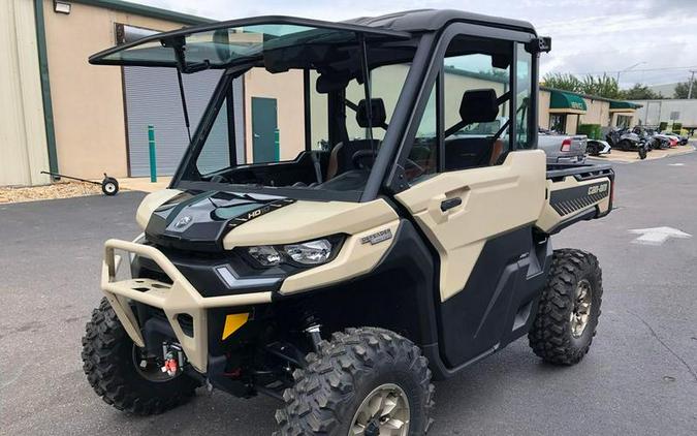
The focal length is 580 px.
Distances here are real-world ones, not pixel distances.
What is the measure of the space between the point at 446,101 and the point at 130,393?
237 centimetres

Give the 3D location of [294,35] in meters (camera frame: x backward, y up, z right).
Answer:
(-2.69, 0.85, -0.25)

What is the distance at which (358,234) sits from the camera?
2473mm

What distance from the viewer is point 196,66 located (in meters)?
3.38

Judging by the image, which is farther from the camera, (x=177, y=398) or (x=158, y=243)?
(x=177, y=398)

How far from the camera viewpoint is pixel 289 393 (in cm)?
240

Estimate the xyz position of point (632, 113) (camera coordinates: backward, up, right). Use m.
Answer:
(-58.16, 10.59, 28.69)

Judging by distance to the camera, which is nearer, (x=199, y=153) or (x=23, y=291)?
(x=199, y=153)

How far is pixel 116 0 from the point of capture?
13859mm

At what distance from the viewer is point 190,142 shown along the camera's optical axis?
3619 mm

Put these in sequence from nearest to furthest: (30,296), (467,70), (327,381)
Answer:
(327,381) → (467,70) → (30,296)

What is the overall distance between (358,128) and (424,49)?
92 centimetres

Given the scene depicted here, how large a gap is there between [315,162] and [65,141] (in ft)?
38.3

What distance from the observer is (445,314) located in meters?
2.91

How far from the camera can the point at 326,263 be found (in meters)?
2.38

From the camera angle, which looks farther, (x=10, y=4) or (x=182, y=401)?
(x=10, y=4)

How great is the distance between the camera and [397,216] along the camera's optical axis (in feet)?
8.61

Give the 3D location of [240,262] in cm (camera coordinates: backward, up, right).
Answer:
(-242, -19, -46)

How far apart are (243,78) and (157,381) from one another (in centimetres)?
210

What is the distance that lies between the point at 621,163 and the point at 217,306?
2780 cm

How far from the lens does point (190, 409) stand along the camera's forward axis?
3.50m

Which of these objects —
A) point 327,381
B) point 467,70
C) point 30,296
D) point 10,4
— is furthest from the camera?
point 10,4

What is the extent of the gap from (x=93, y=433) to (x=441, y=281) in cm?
210
